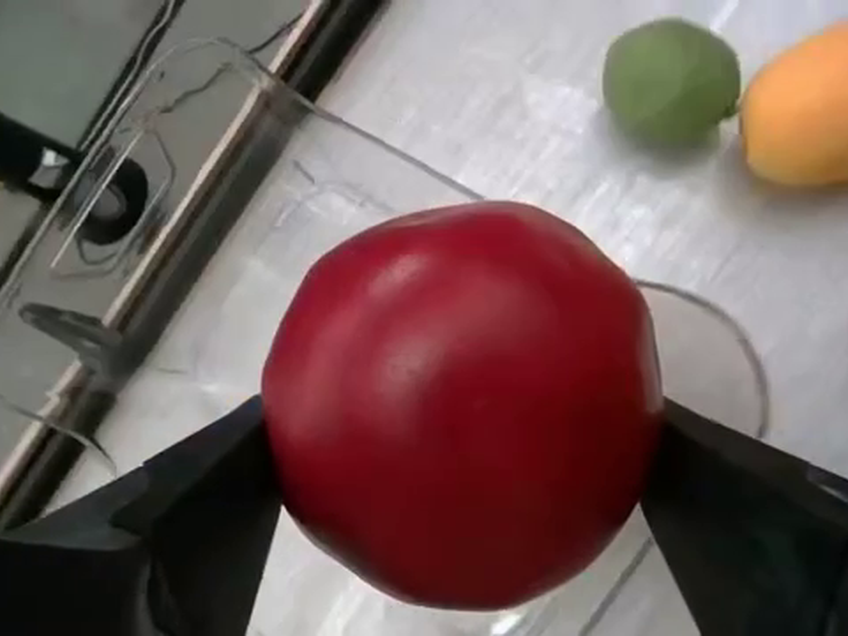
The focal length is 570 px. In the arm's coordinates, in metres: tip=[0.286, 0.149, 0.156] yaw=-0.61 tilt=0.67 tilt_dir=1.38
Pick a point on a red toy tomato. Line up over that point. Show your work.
Red toy tomato: pixel (463, 398)
Spot straight below the gripper: (458, 423)
Error right in the picture ≈ 0.009 m
Error up in the picture ≈ 0.000 m
Picture right, in the arm's axes = (cos(yaw), sin(yaw)) = (cos(-0.61), sin(-0.61)) = (0.820, -0.573)
Picture up, in the arm's axes = (-sin(yaw), cos(yaw)) = (0.573, 0.820)
Move = error right · picture right + error up · picture up = 0.009 · (0.820, -0.573) + 0.000 · (0.573, 0.820) = (0.007, -0.005) m
Target = tip + move = (0.286, 0.149) + (0.007, -0.005) = (0.293, 0.144) m
Length of the move = √(0.007² + (-0.005)²) = 0.009 m
Lined up before moving (within 0.02 m)? 0.009 < 0.02, so yes
